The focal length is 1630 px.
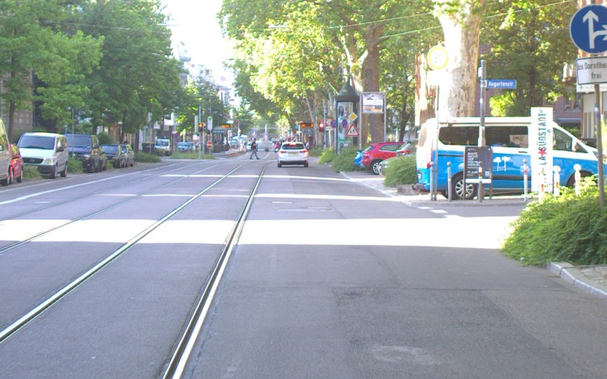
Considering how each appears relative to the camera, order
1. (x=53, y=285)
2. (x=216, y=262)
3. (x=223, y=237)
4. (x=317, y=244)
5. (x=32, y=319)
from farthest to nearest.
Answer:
(x=223, y=237) > (x=317, y=244) > (x=216, y=262) > (x=53, y=285) > (x=32, y=319)

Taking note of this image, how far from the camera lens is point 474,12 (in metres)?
51.4

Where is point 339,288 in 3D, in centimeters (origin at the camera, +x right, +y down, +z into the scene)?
(37, 99, 1650)

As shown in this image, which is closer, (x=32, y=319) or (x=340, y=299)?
(x=32, y=319)

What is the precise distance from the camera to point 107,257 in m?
20.5

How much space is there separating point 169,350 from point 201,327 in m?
1.53

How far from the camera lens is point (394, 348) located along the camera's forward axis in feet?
38.8

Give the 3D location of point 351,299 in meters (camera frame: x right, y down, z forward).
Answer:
(0.46, 1.04, 15.57)

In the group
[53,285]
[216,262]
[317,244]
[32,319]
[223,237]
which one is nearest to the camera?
[32,319]

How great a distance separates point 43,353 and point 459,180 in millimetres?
29069

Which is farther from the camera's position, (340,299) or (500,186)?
(500,186)

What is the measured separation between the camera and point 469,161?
40079 mm

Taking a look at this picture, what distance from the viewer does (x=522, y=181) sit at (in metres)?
40.1

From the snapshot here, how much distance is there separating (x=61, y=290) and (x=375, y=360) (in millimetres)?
5726

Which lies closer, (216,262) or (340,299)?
(340,299)

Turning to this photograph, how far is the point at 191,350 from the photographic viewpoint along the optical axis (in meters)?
11.8

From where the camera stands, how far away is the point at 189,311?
14388 mm

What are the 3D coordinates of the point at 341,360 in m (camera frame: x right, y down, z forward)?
(0.26, 1.16, 11.15)

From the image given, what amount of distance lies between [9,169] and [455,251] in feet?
112

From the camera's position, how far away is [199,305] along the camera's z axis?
14870mm

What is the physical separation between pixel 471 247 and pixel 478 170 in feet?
54.0

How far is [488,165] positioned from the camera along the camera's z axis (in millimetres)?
38782

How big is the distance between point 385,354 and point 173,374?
5.37 ft
